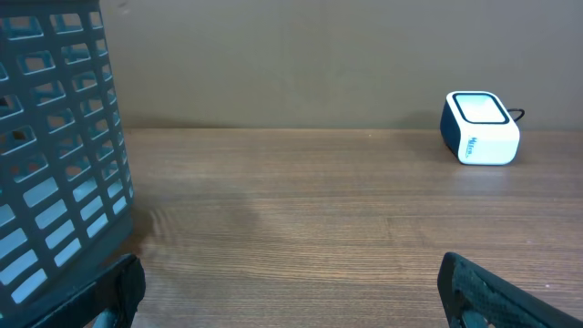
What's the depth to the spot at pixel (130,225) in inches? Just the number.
14.2

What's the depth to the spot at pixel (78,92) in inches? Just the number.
9.9

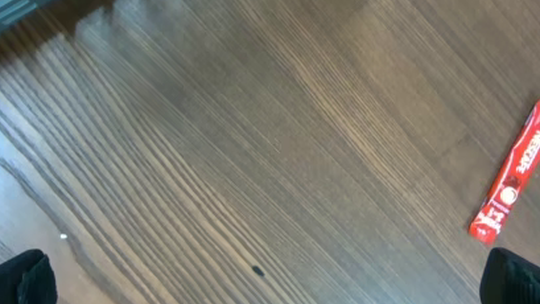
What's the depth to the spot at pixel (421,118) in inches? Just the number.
16.3

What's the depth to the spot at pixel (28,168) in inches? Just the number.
13.7

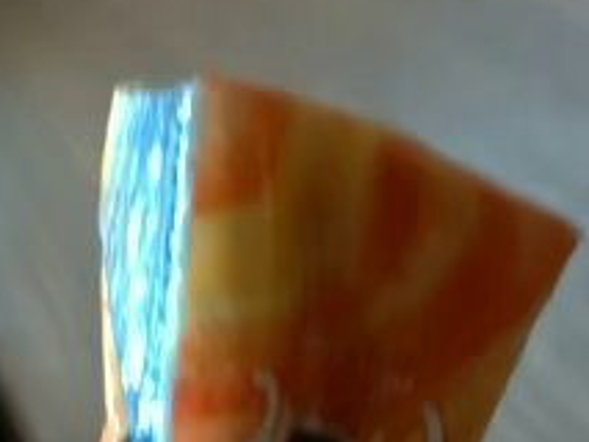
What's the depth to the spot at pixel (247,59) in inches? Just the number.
9.5

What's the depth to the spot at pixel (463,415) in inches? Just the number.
3.7

